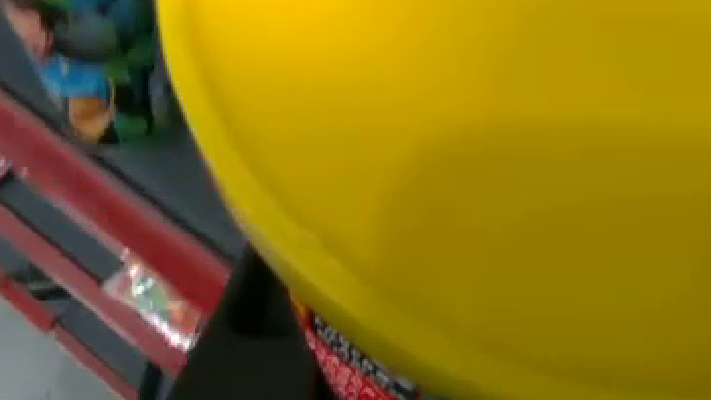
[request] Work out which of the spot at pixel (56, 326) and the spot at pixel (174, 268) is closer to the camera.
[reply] the spot at pixel (174, 268)
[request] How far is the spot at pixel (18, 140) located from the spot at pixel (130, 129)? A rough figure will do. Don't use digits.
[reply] ten centimetres
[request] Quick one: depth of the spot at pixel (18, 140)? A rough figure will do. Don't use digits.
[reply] forty centimetres
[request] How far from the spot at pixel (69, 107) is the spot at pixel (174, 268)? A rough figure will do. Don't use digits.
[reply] ten centimetres
